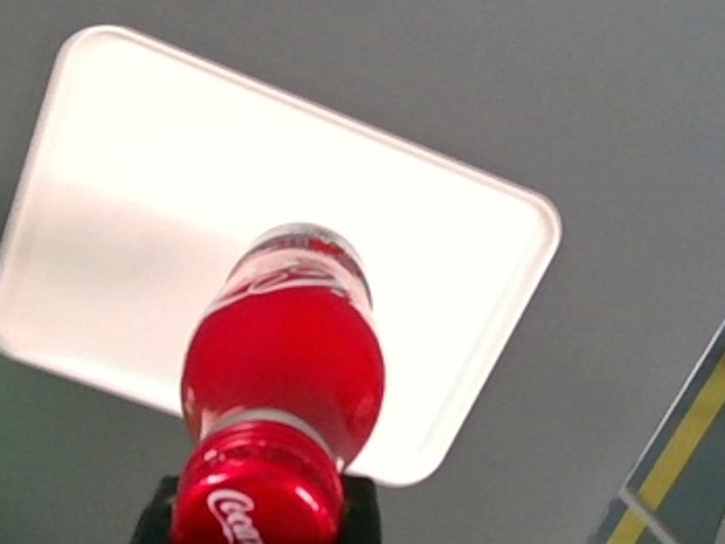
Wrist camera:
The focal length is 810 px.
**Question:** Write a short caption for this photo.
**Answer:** A gripper holds a red-capped bottle above a pale tray on a grey surface.

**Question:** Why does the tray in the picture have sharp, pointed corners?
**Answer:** The tray's corners are actually rounded, not sharp or pointed.

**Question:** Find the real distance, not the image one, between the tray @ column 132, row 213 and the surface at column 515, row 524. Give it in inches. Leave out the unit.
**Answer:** 15.8

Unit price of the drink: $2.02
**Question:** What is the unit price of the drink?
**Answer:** $2.02

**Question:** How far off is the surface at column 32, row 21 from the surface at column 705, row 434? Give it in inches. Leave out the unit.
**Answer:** 60.1

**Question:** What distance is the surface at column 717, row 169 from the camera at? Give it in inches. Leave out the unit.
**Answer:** 23.1

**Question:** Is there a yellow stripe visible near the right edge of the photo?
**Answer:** Yes, a yellow stripe can be seen near the lower right edge.

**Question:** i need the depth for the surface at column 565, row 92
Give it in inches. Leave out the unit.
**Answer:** 21.8

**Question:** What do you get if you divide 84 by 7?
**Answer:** Dividing 84 by 7 gives 12.

